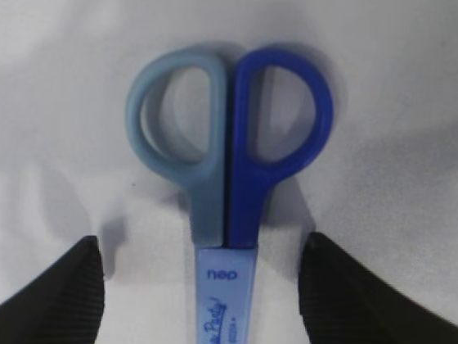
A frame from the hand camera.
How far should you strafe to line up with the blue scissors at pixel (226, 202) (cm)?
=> right by 0.8 cm
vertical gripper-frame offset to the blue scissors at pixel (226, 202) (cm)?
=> up by 1.6 cm
